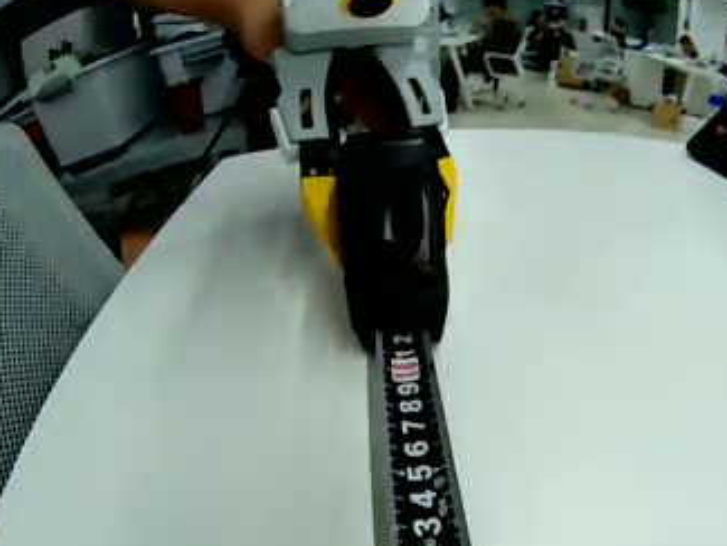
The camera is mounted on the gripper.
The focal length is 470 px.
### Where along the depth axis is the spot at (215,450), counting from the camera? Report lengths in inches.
about 6.9 in

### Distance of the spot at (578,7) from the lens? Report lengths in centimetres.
about 467.1 cm

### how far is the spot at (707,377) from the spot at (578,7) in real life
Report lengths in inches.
about 238.1 in

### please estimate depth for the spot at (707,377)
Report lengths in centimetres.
about 17.2 cm

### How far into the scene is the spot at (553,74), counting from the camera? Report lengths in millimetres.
about 4558 mm

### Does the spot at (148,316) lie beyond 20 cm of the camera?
yes

